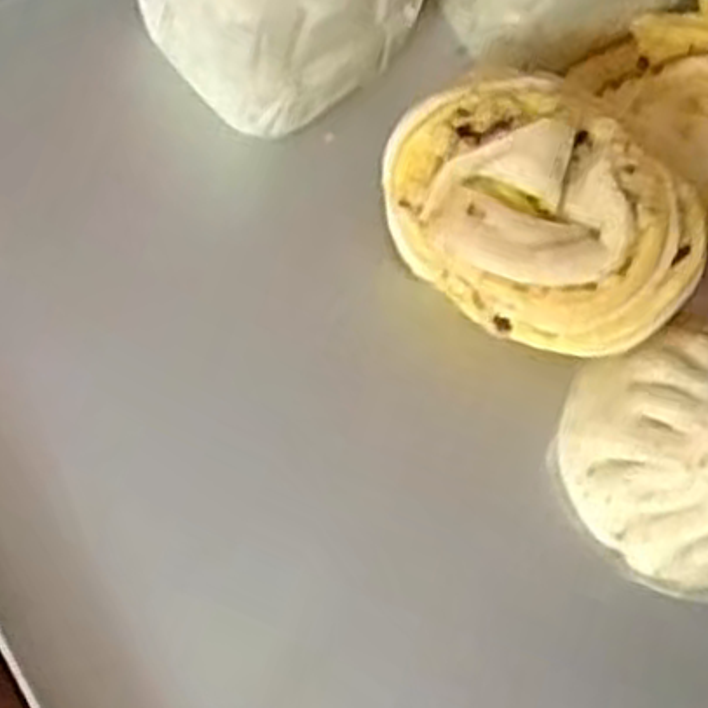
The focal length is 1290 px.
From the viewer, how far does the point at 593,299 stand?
1.322ft

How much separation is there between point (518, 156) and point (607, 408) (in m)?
0.087

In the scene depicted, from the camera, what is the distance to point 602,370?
1.400ft

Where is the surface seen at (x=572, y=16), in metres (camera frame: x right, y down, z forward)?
(0.076, -0.117, 0.450)

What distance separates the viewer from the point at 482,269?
40.5 cm

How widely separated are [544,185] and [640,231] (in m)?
0.033

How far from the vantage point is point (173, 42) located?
451mm

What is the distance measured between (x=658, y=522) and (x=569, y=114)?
132 mm

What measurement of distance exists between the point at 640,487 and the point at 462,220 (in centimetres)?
10.1

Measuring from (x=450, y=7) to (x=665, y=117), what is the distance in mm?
93

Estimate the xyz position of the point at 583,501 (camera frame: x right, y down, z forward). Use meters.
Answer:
(0.075, 0.048, 0.423)

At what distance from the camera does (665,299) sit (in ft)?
1.347

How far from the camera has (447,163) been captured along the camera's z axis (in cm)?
40.7

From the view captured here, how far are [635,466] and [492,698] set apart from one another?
3.56 inches

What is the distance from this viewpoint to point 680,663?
442 mm

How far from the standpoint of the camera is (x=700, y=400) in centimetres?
40.2

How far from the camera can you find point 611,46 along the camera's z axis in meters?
0.477

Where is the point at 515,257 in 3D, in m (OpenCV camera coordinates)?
(0.050, -0.030, 0.400)
